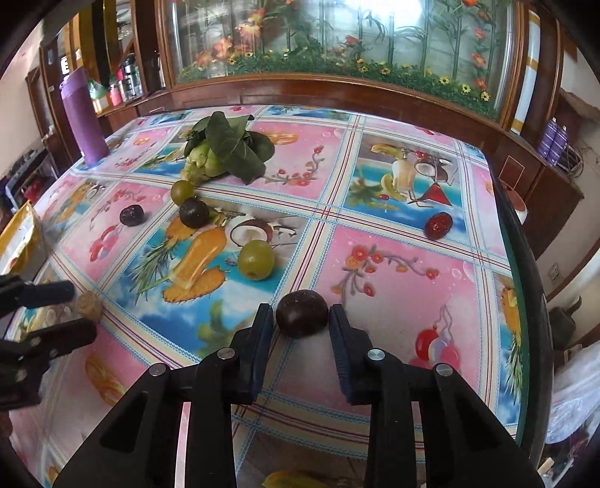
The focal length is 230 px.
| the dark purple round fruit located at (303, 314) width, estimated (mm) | 29 |
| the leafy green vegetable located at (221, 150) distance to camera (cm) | 19.1 |
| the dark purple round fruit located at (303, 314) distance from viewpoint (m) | 0.112 |
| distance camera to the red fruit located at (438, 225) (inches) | 6.3 |
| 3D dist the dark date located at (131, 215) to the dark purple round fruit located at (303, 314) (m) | 0.181 |
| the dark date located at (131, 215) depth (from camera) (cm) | 17.3 |
